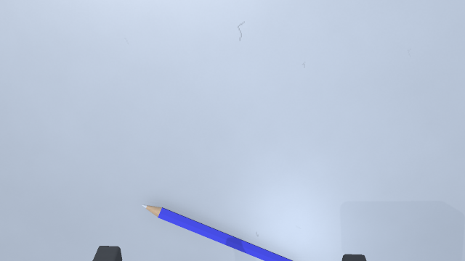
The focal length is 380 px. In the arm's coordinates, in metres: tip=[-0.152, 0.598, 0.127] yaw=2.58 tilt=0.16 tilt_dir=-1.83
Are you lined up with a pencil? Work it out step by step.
Pencil: at (214, 234)
Where the gripper would land: (242, 143)
Offset right in the picture ≈ -0.014 m
Offset up in the picture ≈ -0.060 m
Picture right, in the arm's axes = (cos(yaw), sin(yaw)) = (cos(2.58), sin(2.58)) = (-0.846, 0.533)
Picture up, in the arm's axes = (-sin(yaw), cos(yaw)) = (-0.533, -0.846)
Move = offset right × picture right + offset up × picture up = -0.014 × (-0.846, 0.533) + (-0.060) × (-0.533, -0.846) = (0.044, 0.043) m
New position = tip + move = (-0.152, 0.598) + (0.044, 0.043) = (-0.108, 0.641) m
Distance to move = √(0.044² + 0.043²) = 0.062 m
Lined up (within 0.02 m)? 0.062 ≥ 0.02, so no
